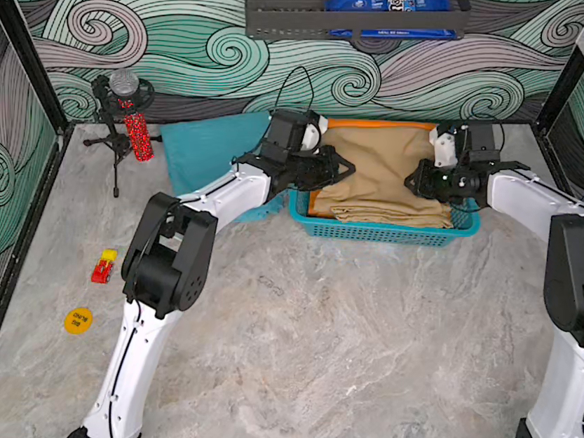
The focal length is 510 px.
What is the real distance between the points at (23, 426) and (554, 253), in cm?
81.2
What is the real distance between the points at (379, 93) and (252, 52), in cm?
32.4
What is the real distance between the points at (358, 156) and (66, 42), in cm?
67.8
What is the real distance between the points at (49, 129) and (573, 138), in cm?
123.8
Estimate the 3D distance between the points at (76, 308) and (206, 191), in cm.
42.6
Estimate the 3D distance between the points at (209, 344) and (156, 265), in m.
0.33
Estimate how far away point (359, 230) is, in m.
0.97
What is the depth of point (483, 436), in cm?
79.8
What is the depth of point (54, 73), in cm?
116.6
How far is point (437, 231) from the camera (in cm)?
94.0
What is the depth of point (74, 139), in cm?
121.1
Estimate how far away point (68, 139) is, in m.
1.22
